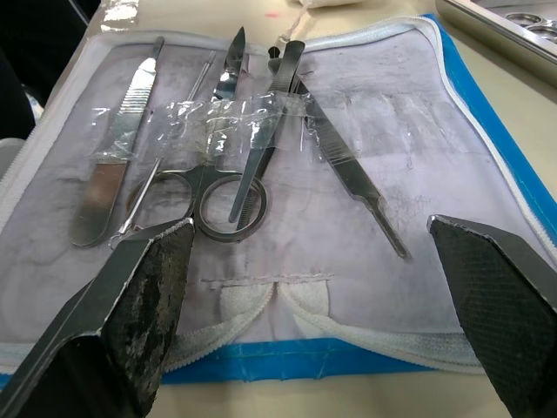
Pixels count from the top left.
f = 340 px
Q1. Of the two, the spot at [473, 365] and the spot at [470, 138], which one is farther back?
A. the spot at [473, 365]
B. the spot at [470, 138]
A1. B

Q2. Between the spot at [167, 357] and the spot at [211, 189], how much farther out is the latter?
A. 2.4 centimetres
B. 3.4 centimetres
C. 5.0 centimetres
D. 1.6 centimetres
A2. B

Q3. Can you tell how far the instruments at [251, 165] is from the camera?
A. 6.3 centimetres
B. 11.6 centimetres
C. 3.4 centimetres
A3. B

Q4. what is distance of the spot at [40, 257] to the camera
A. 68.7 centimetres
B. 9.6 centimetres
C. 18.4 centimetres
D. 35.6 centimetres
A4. B

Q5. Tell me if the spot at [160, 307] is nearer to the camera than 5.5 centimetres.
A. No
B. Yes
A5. A

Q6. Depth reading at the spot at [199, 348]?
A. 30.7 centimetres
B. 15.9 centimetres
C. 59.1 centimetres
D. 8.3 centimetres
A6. D

